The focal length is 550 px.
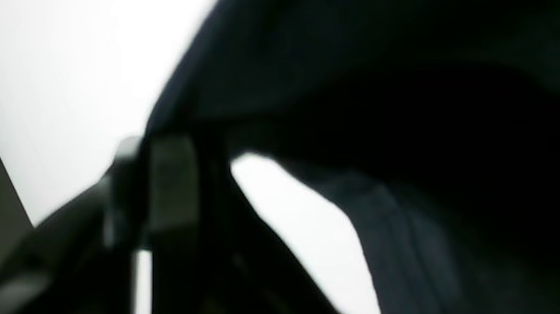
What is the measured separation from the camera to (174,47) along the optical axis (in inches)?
9.76

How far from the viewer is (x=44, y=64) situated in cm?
39.5

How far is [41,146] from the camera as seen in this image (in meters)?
0.458

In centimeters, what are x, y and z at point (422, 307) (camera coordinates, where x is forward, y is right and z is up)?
(15.9, 3.8, -4.2)

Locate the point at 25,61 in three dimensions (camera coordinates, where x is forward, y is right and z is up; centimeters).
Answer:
(42.8, -20.4, 7.9)

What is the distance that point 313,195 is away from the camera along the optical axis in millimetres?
194

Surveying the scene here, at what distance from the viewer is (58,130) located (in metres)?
0.412

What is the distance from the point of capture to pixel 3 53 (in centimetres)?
46.7

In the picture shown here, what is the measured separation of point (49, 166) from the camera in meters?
0.459

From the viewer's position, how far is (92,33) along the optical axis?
316 mm

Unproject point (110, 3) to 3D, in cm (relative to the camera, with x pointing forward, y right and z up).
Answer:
(28.6, -8.8, 8.0)

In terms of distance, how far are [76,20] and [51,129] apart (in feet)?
0.427

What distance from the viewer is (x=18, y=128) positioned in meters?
0.500
